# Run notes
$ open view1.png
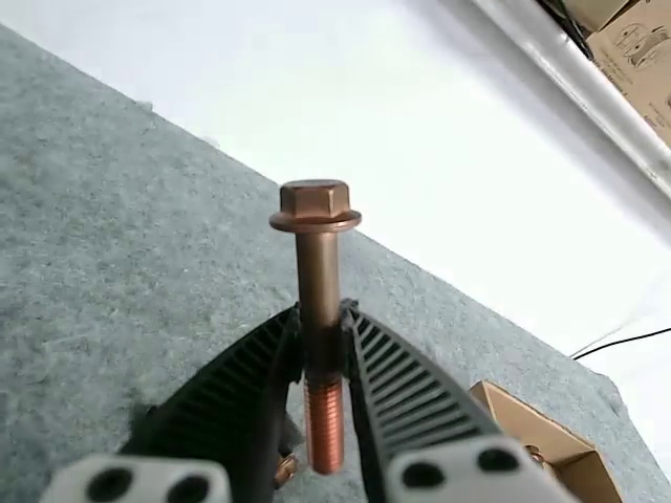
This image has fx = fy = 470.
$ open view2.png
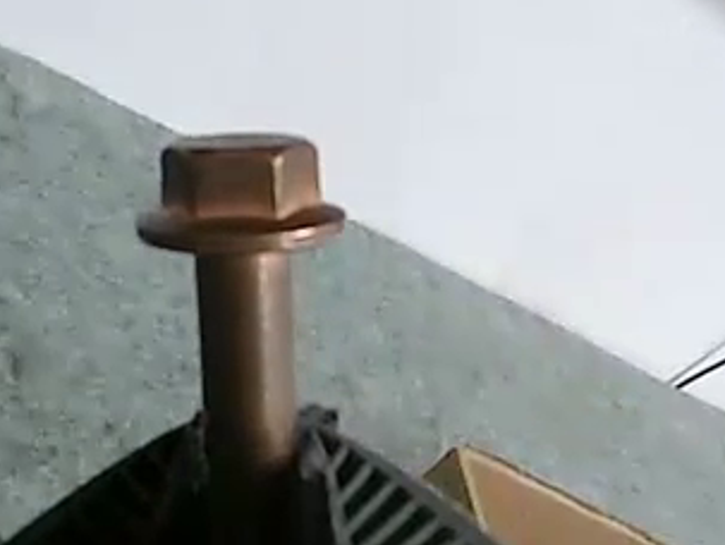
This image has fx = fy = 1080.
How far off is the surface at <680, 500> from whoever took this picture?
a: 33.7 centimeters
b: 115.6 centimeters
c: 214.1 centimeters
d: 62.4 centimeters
d: 62.4 centimeters
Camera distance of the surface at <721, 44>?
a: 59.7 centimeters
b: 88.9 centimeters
a: 59.7 centimeters
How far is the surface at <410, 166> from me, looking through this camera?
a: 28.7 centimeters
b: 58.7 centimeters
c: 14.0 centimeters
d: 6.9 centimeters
b: 58.7 centimeters
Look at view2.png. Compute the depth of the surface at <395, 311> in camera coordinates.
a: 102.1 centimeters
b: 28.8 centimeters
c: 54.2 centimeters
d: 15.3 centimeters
c: 54.2 centimeters
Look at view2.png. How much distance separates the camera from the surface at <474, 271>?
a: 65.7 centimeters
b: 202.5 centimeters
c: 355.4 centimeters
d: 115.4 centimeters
a: 65.7 centimeters
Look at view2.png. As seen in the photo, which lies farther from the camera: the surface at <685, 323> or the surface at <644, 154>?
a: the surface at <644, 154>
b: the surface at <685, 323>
b: the surface at <685, 323>
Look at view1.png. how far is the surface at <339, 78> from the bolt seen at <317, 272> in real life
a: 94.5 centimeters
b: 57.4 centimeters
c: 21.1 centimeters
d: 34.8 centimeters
d: 34.8 centimeters
